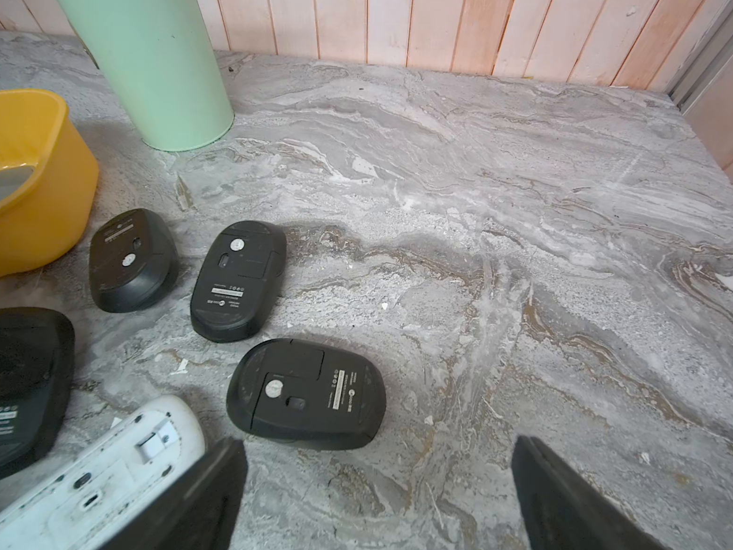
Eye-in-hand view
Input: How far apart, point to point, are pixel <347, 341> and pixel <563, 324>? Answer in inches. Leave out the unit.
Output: 7.0
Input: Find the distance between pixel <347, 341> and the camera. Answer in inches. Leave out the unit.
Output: 9.7
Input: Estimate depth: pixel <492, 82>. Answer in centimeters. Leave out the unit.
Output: 45.7
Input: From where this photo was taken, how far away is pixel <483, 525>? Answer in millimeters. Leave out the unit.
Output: 184
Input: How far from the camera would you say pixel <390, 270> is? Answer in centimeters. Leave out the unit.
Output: 28.1
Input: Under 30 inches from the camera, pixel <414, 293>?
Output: Yes
